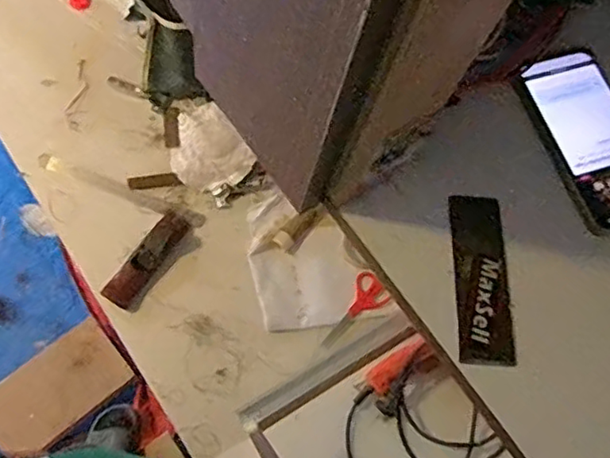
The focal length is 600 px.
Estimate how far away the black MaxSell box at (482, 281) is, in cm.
46.0
